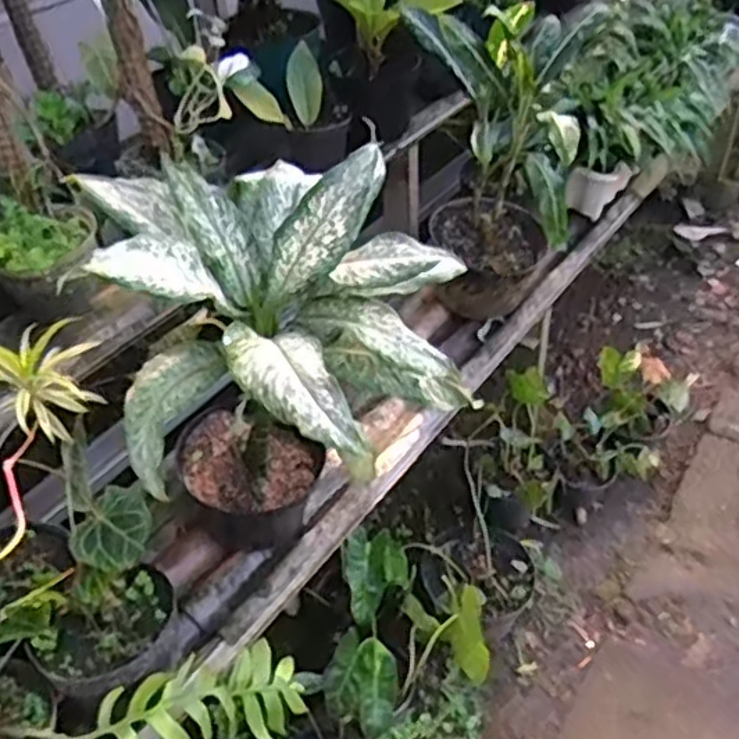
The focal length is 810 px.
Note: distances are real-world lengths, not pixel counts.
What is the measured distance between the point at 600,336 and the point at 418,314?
3.389 ft

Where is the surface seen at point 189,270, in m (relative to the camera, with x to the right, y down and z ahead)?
(-0.212, -0.117, 0.959)

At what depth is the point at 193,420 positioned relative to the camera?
1309mm

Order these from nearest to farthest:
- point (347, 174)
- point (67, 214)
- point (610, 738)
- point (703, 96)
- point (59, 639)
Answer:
point (347, 174)
point (59, 639)
point (67, 214)
point (610, 738)
point (703, 96)

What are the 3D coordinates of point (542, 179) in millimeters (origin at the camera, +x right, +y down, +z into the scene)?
(336, -369, 1583)

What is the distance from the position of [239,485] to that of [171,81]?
35.27 inches

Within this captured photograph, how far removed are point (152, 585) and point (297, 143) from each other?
34.67 inches

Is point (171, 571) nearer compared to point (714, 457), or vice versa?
point (171, 571)

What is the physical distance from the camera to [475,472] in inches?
67.24

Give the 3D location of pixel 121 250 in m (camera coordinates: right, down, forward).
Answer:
(-0.270, -0.129, 0.884)

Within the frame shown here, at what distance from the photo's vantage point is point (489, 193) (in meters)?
1.775

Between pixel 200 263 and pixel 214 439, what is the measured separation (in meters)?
0.402

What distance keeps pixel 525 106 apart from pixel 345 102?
13.97 inches

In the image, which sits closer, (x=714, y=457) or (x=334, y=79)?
(x=334, y=79)

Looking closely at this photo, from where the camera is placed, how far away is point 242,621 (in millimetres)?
1205

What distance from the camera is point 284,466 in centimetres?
129.2

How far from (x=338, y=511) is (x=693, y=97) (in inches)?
61.76

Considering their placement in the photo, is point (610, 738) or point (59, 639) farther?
point (610, 738)

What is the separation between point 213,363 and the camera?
3.326 ft

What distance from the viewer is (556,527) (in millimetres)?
1818

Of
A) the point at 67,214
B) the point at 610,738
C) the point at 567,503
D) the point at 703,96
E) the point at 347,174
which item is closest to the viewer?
the point at 347,174

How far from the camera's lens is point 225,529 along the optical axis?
1.311 m

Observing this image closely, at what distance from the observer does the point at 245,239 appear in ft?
3.360
